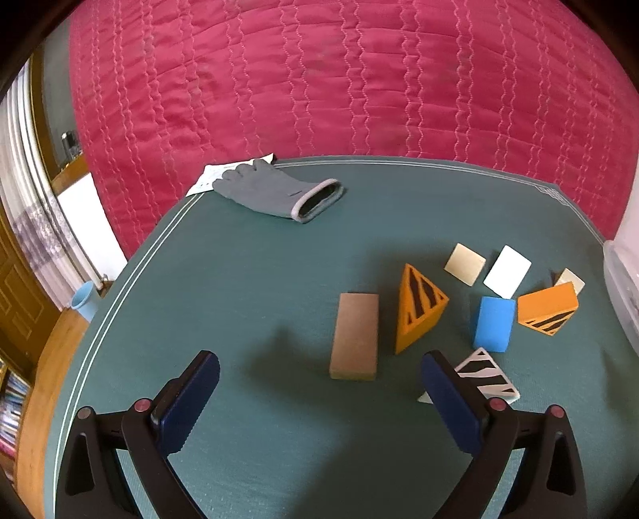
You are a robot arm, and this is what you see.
[INFO] closest between the green desk seen at (239, 279) and the brown block seen at (354, 335): the brown block
[INFO] measured distance the point at (304, 252) to the brown block seen at (354, 335): 10.5cm
[INFO] the orange striped wedge seen at (417, 306) distance from viewpoint: 13.9cm
[INFO] the point at (163, 239) z distance from camera: 27.5cm
[INFO] distance the point at (163, 239) to the orange striped wedge seen at (417, 306): 30.8cm
[INFO] the point at (211, 299) camera depth: 19.7cm
[INFO] the point at (269, 398) camera depth: 13.7cm
[INFO] depth at the point at (279, 323): 17.6cm
